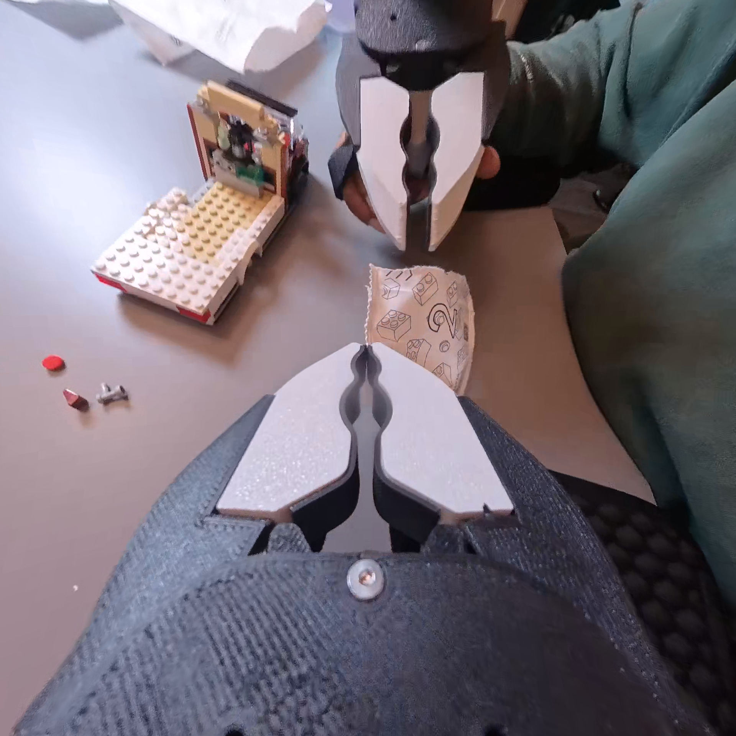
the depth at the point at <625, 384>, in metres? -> 0.226
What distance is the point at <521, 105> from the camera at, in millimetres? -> 289
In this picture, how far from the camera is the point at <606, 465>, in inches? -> 8.8
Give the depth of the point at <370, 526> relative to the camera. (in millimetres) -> 170
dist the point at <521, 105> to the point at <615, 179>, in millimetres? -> 2438
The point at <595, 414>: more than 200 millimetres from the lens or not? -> Yes
